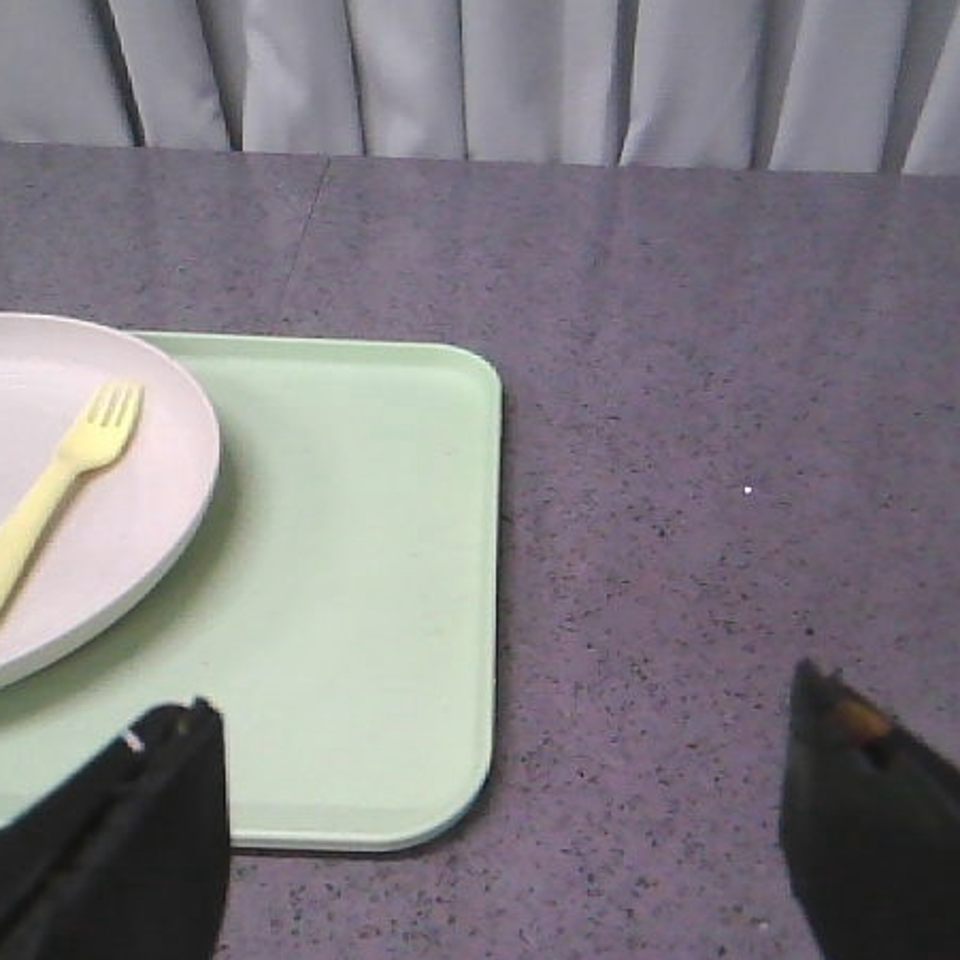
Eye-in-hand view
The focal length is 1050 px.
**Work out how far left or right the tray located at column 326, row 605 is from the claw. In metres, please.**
0.061 to the left

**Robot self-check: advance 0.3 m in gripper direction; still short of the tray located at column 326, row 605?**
no

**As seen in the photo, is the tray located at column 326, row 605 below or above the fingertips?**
above

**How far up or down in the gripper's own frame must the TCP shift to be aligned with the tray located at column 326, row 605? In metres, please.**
0.108 down

